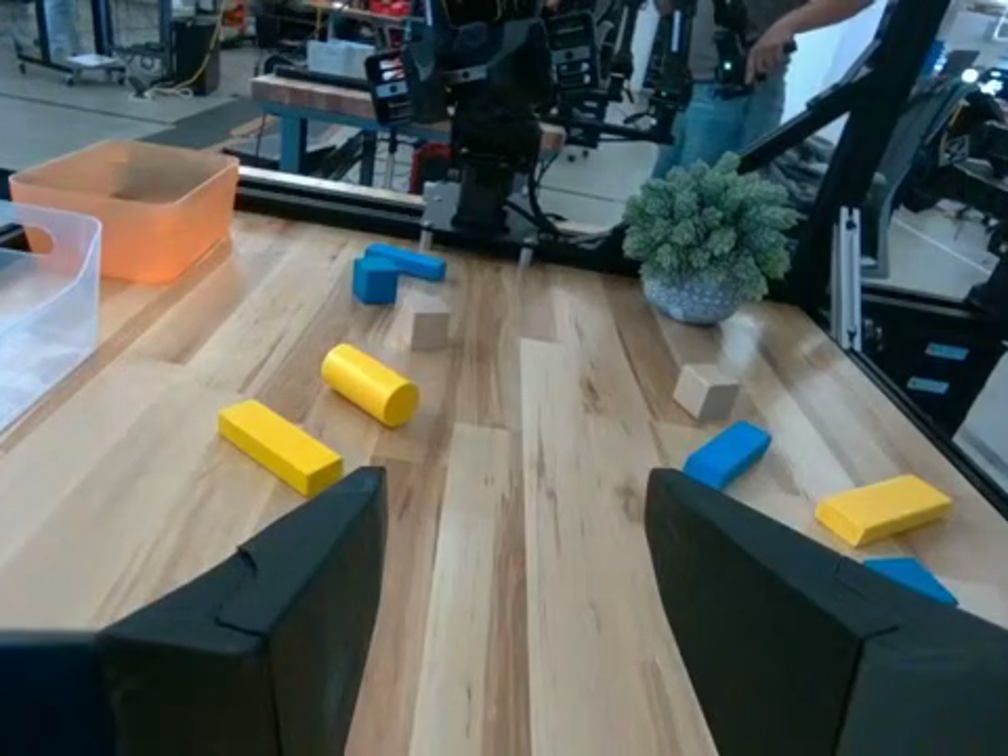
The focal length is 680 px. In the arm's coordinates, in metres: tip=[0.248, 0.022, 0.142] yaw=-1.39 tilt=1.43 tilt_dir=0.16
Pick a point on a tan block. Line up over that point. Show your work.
Tan block: at (706, 391)
Spot straight below the gripper: below the picture
Gap right in the picture ≈ 0.180 m
Gap up in the picture ≈ 0.332 m
Picture right, in the arm's axes = (cos(yaw), sin(yaw)) = (cos(-1.39), sin(-1.39)) = (0.180, -0.984)
Picture up, in the arm's axes = (-sin(yaw), cos(yaw)) = (0.984, 0.180)
Move = gap right × picture right + gap up × picture up = 0.180 × (0.180, -0.984) + 0.332 × (0.984, 0.180) = (0.359, -0.117) m
Target = tip + move = (0.248, 0.022) + (0.359, -0.117) = (0.607, -0.095) m
Distance to move = √(0.359² + (-0.117)²) = 0.378 m
Lined up already (within 0.02 m)? 0.378 ≥ 0.02, so no
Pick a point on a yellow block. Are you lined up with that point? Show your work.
Yellow block: at (893, 505)
Spot straight below the gripper: below the picture
Gap right in the picture ≈ 0.267 m
Gap up in the picture ≈ 0.234 m
Picture right, in the arm's axes = (cos(yaw), sin(yaw)) = (cos(-1.39), sin(-1.39)) = (0.180, -0.984)
Picture up, in the arm's axes = (-sin(yaw), cos(yaw)) = (0.984, 0.180)
Move = gap right × picture right + gap up × picture up = 0.267 × (0.180, -0.984) + 0.234 × (0.984, 0.180) = (0.278, -0.221) m
Target = tip + move = (0.248, 0.022) + (0.278, -0.221) = (0.526, -0.199) m
Distance to move = √(0.278² + (-0.221)²) = 0.355 m
Lined up (within 0.02 m)? 0.355 ≥ 0.02, so no
